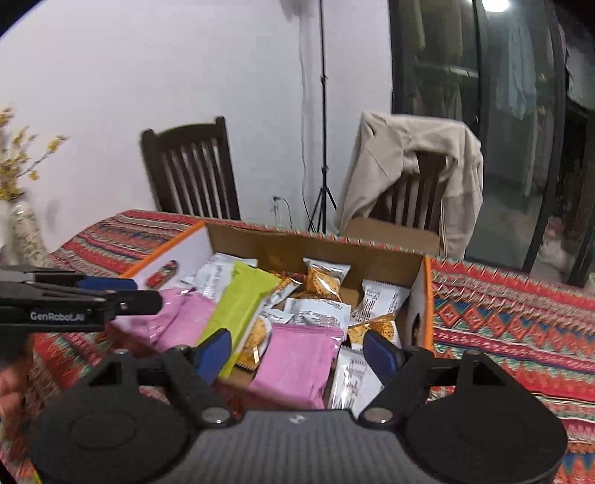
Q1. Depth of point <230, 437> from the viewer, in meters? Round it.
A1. around 0.05 meters

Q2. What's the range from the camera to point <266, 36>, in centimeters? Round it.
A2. around 101 centimeters

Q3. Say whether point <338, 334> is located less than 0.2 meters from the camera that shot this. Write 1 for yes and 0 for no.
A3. 0

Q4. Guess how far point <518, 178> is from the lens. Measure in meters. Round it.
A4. around 1.49 meters

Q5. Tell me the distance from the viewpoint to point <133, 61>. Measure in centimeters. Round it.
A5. around 54 centimeters

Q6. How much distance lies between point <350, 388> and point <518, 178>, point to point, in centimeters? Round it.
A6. around 218 centimeters

